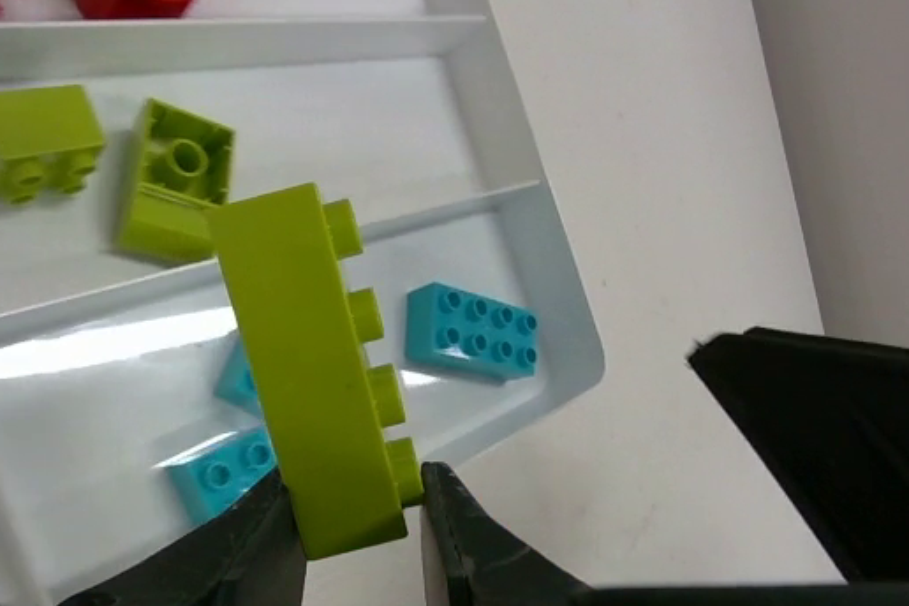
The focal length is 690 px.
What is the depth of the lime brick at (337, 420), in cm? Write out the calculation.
Real span ≈ 6.4 cm
Edge pixels: (273, 193), (372, 545)
Apparent span = √((372 − 273)² + (545 − 193)²) = 366 px
Distance from the camera = focal length × real span ÷ apparent span = 690 × 6.4 ÷ 366 = 12.1 cm
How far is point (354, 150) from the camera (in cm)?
30.4
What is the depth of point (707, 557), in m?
0.436
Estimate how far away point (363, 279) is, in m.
0.299
